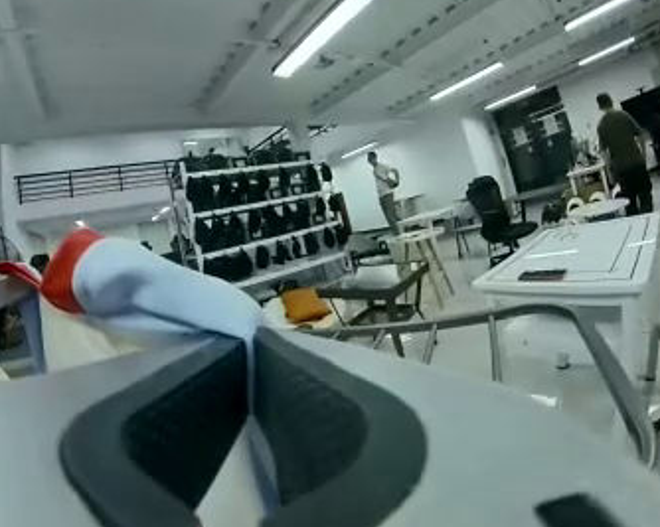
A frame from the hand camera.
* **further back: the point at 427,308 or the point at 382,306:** point at 427,308
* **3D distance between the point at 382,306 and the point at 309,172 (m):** 2.07
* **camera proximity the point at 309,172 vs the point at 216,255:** point at 216,255
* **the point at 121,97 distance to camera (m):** 2.36
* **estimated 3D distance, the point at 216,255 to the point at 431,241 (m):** 2.29
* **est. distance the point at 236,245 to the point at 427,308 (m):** 2.09
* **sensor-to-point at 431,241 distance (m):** 3.30
